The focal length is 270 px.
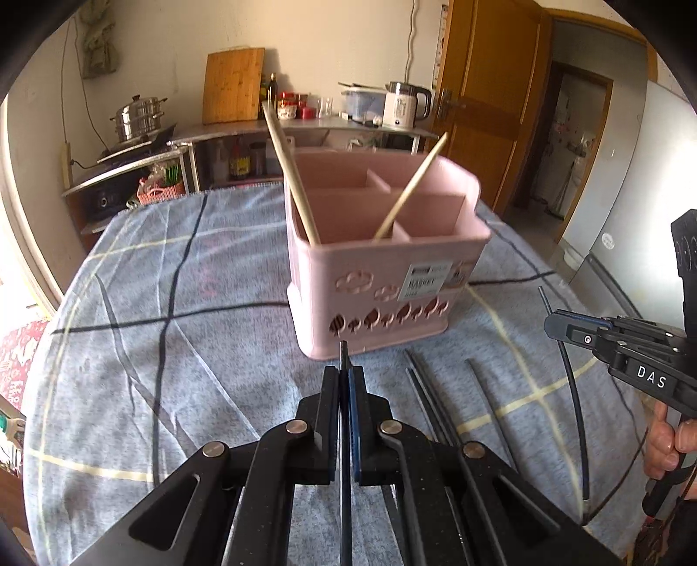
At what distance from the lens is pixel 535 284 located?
0.318 meters

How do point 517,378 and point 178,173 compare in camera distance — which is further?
point 178,173

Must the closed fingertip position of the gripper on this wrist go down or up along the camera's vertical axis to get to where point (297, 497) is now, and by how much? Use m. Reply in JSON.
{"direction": "down", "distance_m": 0.089}

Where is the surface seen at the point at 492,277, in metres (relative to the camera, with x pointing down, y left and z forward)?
(-0.036, -0.193, 0.314)

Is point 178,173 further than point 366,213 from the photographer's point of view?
Yes

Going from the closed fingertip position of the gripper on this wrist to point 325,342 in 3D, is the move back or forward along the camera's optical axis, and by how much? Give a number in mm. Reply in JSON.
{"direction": "forward", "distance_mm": 80}

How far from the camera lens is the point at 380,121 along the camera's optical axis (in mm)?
1029

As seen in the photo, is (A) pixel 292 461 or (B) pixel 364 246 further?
(B) pixel 364 246

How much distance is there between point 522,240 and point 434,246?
36.7cm

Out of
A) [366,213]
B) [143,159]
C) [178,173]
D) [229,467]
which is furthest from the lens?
[178,173]

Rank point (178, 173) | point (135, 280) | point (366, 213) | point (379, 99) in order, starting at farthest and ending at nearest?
point (379, 99), point (178, 173), point (135, 280), point (366, 213)

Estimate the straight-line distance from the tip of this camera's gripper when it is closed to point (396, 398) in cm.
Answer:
8.5

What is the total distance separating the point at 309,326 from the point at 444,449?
14.5cm

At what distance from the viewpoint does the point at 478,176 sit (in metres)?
1.355

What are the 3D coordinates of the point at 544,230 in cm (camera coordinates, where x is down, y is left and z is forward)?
(-83.2, -221.8, 228.8)

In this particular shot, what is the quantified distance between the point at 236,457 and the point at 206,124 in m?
1.550

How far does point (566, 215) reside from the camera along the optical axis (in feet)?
6.402

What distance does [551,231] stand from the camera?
2.317 metres

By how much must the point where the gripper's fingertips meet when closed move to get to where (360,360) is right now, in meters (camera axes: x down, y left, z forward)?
(0.011, -0.013, 0.088)

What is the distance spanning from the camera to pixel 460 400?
0.646 feet

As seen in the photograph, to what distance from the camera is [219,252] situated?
0.296m

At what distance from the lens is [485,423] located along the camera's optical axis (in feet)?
0.599

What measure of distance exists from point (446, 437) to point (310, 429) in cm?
14.3

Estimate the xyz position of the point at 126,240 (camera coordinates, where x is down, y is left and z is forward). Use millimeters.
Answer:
(-102, 346, 310)

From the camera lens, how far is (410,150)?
44.08 inches

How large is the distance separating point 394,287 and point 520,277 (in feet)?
0.862

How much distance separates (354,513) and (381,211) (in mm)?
209
